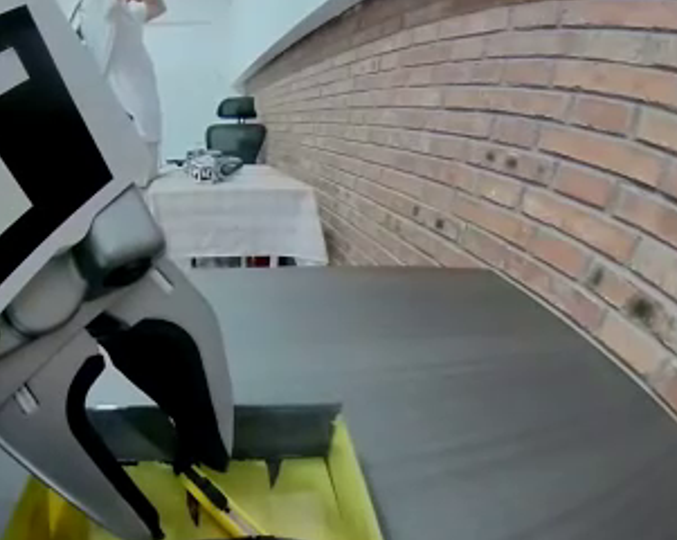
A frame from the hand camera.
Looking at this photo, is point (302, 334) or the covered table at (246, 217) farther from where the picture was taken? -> the covered table at (246, 217)
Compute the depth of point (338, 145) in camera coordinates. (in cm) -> 141.8 cm
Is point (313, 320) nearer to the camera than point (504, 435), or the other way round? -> point (504, 435)
